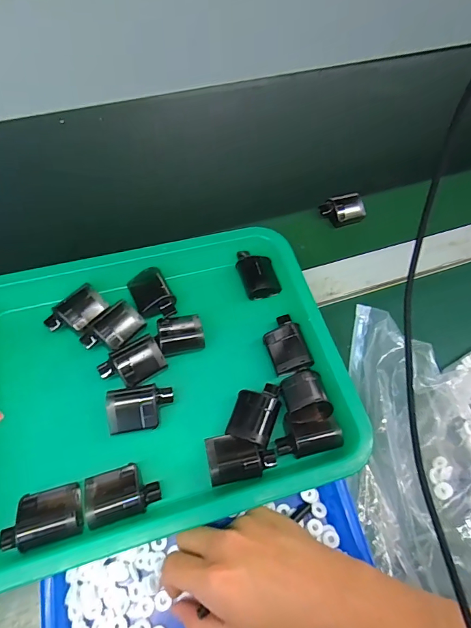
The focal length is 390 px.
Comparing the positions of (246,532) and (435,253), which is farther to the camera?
(435,253)

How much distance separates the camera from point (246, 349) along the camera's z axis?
0.381 meters

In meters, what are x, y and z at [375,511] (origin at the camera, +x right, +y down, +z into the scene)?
(0.124, 0.176, 0.349)

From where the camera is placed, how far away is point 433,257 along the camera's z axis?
521 millimetres

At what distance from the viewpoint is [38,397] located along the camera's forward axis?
36.2cm

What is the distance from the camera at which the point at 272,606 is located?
0.255 m

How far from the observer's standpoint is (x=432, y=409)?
38.0cm

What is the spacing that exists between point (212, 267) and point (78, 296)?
0.141m

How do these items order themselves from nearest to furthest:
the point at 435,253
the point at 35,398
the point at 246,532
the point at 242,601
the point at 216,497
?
1. the point at 242,601
2. the point at 246,532
3. the point at 216,497
4. the point at 35,398
5. the point at 435,253

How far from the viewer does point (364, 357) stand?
365 millimetres

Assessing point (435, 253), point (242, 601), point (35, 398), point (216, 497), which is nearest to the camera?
point (242, 601)

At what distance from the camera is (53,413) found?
35.7cm

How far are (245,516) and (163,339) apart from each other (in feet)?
0.530

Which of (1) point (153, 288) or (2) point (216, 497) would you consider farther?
(1) point (153, 288)

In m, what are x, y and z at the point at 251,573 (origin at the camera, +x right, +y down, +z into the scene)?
(0.011, 0.172, 0.260)

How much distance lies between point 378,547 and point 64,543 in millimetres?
253

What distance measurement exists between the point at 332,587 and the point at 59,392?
274 millimetres

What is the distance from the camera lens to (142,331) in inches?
14.87

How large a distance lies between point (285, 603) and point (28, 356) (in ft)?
0.971

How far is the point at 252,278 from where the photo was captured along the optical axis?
416 millimetres

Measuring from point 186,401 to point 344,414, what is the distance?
0.142m

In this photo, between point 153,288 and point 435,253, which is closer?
point 153,288

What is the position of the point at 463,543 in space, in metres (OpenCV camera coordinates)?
(0.192, 0.194, 0.331)
